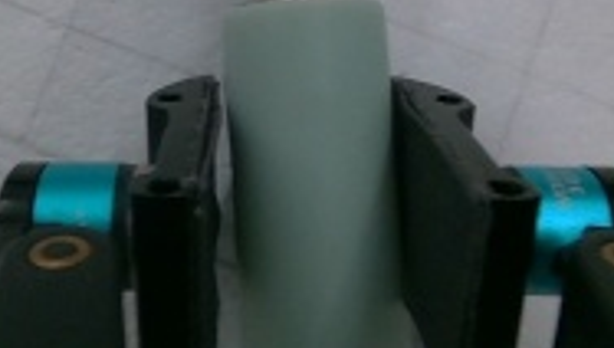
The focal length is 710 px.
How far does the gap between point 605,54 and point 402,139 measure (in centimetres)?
4.7

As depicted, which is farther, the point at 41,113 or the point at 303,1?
the point at 41,113

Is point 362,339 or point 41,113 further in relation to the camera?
point 41,113

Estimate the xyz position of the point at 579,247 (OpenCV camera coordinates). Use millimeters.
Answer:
(26, 7, 72)

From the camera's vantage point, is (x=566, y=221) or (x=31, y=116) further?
(x=31, y=116)

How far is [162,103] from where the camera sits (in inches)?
3.39

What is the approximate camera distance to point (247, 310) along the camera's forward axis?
0.282 ft

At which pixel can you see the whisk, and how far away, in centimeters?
[303, 205], 8.1 centimeters

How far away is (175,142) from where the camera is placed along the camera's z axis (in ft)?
0.249

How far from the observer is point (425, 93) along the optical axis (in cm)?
9.0

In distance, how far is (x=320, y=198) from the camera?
0.267 feet

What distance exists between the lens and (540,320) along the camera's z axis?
4.03 inches

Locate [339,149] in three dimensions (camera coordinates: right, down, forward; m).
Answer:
(0.004, -0.003, 0.081)

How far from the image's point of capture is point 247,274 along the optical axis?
0.280 feet

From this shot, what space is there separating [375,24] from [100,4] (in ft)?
0.159

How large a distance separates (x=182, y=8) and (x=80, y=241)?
0.176 feet

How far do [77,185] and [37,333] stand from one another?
0.068ft

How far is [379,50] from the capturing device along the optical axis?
0.085m
